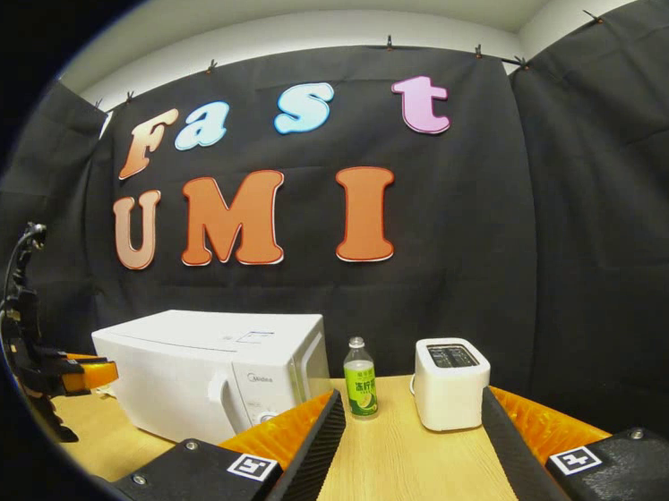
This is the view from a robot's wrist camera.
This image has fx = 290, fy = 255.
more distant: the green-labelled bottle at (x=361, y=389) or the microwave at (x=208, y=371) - The green-labelled bottle
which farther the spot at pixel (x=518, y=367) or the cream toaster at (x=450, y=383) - The spot at pixel (x=518, y=367)
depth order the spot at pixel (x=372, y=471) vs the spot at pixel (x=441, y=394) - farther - The spot at pixel (x=441, y=394)
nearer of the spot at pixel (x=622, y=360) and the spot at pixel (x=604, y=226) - The spot at pixel (x=622, y=360)
